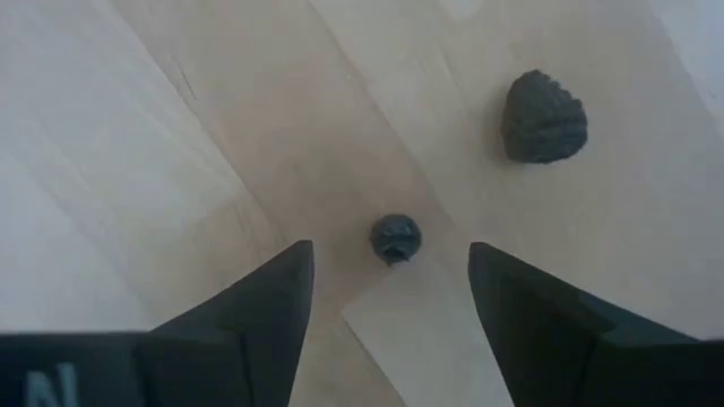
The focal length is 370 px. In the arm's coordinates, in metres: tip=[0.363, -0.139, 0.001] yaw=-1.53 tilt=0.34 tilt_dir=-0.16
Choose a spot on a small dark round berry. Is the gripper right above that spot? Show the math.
Small dark round berry: at (397, 236)
Where the gripper would land: (397, 265)
Offset right in the picture: about -0.002 m
Offset up in the picture: about 0.009 m
Picture right, in the arm's axes = (cos(yaw), sin(yaw)) = (cos(-1.53), sin(-1.53)) = (0.041, -0.999)
Picture up, in the arm's axes = (-sin(yaw), cos(yaw)) = (0.999, 0.041)
Move = offset right * picture right + offset up * picture up = -0.002 * (0.041, -0.999) + 0.009 * (0.999, 0.041) = (0.009, 0.002) m
New position = tip + move = (0.363, -0.139) + (0.009, 0.002) = (0.372, -0.137) m
Length of the move = sqrt(0.009^2 + 0.002^2) = 0.009 m
Lined up (within 0.02 m)? 0.009 < 0.02, so yes
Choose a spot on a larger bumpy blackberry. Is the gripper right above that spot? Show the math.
Larger bumpy blackberry: at (544, 117)
Where the gripper would land: (397, 265)
Offset right in the picture: about 0.036 m
Offset up in the picture: about 0.042 m
Picture right, in the arm's axes = (cos(yaw), sin(yaw)) = (cos(-1.53), sin(-1.53)) = (0.041, -0.999)
Picture up, in the arm's axes = (-sin(yaw), cos(yaw)) = (0.999, 0.041)
Move = offset right * picture right + offset up * picture up = 0.036 * (0.041, -0.999) + 0.042 * (0.999, 0.041) = (0.043, -0.034) m
New position = tip + move = (0.363, -0.139) + (0.043, -0.034) = (0.406, -0.173) m
Length of the move = sqrt(0.043^2 + (-0.034)^2) = 0.055 m
Lined up (within 0.02 m)? 0.055 >= 0.02, so no
